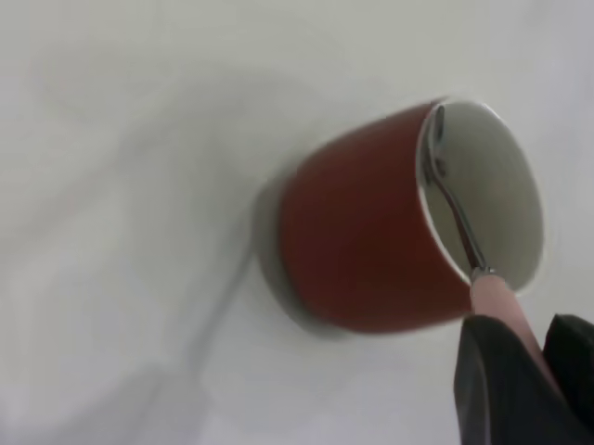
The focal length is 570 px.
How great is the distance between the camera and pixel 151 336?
221mm

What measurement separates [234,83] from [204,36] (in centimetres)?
2.5

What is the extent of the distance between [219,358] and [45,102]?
0.396ft

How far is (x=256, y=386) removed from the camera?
243 millimetres

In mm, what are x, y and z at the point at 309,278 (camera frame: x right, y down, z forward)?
(3, 21, 243)

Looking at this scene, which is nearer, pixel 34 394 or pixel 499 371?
pixel 499 371

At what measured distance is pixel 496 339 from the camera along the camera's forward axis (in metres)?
0.111

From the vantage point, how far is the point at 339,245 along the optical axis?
0.222 meters

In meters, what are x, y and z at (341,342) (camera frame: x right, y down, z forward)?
(0.018, 0.055, 0.275)

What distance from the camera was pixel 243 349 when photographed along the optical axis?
243mm

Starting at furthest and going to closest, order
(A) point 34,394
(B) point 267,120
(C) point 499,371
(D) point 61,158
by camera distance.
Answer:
(B) point 267,120, (D) point 61,158, (A) point 34,394, (C) point 499,371

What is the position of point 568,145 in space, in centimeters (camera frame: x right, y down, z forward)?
(22.0, -7.0, 47.7)

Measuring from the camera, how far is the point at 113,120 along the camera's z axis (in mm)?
232

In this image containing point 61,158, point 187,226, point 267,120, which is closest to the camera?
point 61,158

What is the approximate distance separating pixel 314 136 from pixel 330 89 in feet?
0.110

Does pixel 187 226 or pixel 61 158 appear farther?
pixel 187 226

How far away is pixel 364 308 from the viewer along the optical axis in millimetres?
232

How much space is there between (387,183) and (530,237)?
0.075 meters

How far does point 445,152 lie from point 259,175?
8.5cm

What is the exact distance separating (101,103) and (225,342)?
110 mm

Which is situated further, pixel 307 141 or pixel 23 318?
pixel 307 141

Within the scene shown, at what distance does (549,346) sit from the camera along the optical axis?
0.124m

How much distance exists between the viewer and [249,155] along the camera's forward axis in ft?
0.877
